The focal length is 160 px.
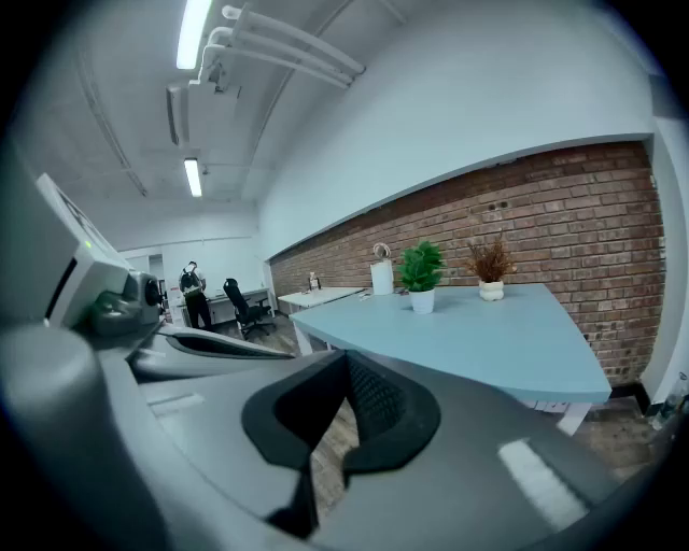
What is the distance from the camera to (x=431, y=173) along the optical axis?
77.1 cm

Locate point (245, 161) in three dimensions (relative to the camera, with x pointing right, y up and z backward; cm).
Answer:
(-172.9, 190.8, -221.4)

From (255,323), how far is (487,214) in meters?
3.277

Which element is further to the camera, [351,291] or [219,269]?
[219,269]

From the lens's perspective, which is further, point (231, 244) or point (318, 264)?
point (231, 244)

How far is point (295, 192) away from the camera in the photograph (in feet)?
6.430

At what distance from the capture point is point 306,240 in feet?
7.069

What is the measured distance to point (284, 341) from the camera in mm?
2128

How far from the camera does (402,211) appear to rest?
1.086 m

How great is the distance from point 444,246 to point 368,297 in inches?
22.64

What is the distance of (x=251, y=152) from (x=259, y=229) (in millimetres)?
1859

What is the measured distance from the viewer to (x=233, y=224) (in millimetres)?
3316

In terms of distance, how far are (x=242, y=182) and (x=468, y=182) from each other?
12.320ft

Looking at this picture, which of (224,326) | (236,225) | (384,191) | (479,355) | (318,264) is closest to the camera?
(479,355)

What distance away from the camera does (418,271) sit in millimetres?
563

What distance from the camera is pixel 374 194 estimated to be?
1.088 meters

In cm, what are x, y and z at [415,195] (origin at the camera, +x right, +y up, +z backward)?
(46.2, 52.3, -99.0)

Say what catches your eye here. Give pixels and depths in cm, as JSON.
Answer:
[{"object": "green plant", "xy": [421, 273], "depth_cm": 56.3}]
